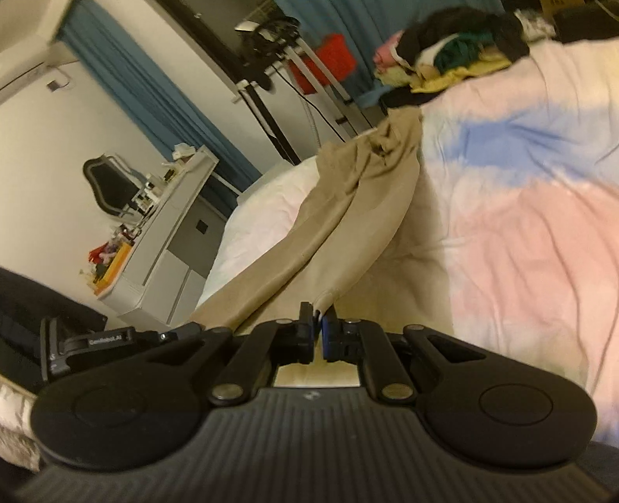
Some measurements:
> Depth to the white desk seen at <164, 239>, please.
Approximately 4.6 feet
> What distance separates the chair seen at <109, 184> from the camera?
Approximately 5.1 feet
> Can you tell how far the point at <252, 156> is from the camera?
Approximately 7.0 feet
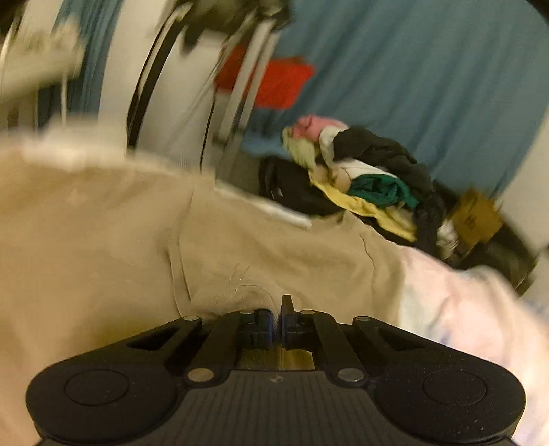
> Depth to the tan T-shirt seen at <102, 240>, please.
Approximately 0.6 feet
> What distance separates the point at <408, 189> from the camera?
Approximately 3.0 feet
> Can you tell how far the point at <341, 67> is from the camera?
Approximately 3.4 feet
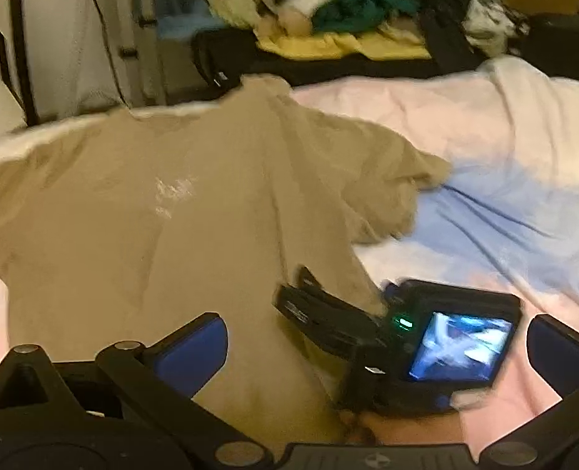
> Depth to the bed seen at <562, 195>, please.
Approximately 1.8 feet
> What distance separates the tan T-shirt seen at <155, 220> from the camera?
Approximately 1.6 feet
> Can you tell how far the point at <109, 128> is from the camera?
Approximately 1.9 feet
